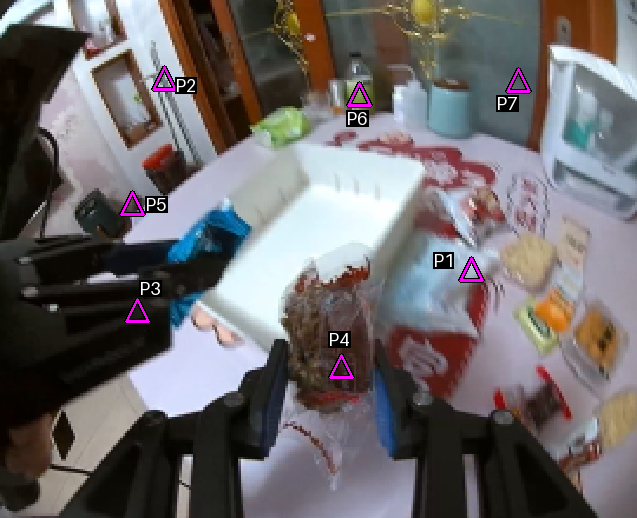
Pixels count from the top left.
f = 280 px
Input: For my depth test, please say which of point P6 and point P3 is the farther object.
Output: point P6
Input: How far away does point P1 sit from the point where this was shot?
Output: 288mm
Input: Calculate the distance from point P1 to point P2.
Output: 1755mm
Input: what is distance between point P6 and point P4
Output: 741mm
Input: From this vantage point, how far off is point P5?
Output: 1438mm
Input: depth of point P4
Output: 97mm
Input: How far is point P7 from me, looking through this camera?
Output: 429mm
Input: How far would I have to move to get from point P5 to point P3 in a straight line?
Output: 1799mm
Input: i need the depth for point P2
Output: 1168mm
